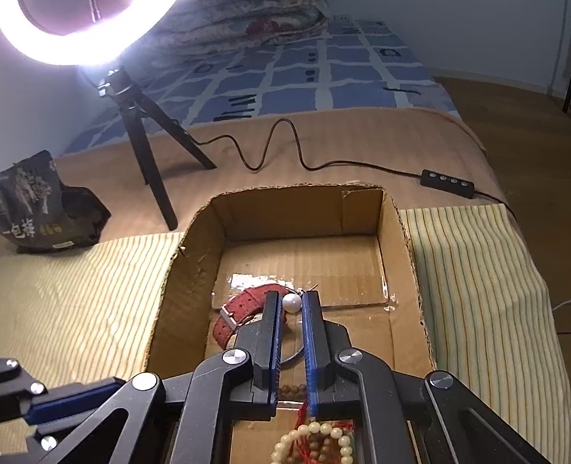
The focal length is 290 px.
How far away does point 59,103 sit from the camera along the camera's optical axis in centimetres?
61.7

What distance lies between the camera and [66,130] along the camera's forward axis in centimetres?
66.6

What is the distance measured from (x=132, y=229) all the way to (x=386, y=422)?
0.381 m

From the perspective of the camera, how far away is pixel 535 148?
822mm

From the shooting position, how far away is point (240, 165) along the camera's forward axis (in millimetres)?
402

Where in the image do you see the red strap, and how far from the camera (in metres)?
(245,306), 0.189 metres

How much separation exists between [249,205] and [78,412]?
21.7 centimetres

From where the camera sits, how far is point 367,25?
3.317ft

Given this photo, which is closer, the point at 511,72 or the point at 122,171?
the point at 122,171

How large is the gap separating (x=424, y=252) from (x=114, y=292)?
331 mm

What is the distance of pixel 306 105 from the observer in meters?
0.516

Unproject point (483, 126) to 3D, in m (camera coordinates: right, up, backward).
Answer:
(0.809, 0.427, -0.944)

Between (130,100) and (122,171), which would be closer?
(130,100)

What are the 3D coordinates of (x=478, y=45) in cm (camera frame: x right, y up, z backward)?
(102.5, 99.0, -107.0)

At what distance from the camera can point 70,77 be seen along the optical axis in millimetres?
632

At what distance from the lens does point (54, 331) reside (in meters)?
0.261

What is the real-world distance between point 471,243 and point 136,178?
48.0cm

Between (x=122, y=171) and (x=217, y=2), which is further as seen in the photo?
(x=217, y=2)
